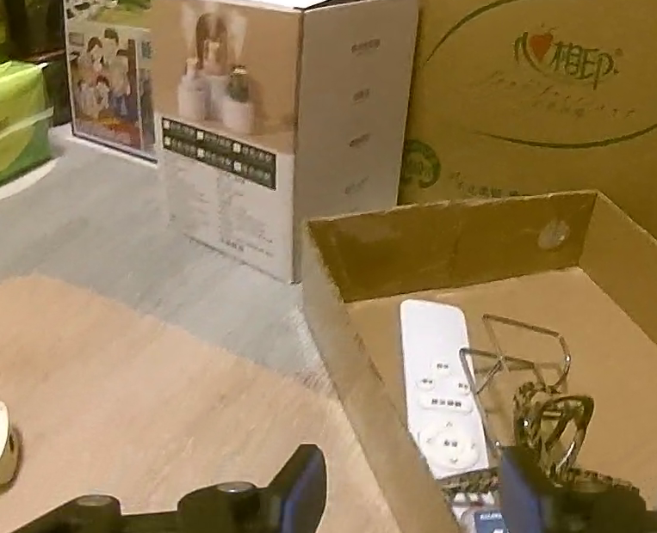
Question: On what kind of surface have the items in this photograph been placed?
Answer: A flat grey and tan surface

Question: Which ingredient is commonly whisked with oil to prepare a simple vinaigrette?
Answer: Vinegar

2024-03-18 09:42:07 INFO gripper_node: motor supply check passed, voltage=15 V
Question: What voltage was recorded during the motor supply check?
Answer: 15 V

Question: Estimate, in the real 3D scene, the distance from the point at 105,378 to the surface at 207,446. I need it in m. Just the number.
Answer: 0.079

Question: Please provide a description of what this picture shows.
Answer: Dark gripper fingers reach over a flat surface beside an open cardboard box holding a long white object and a bent metal wire item, with several closed boxes standing behind.

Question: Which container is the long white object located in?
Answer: The open cardboard box

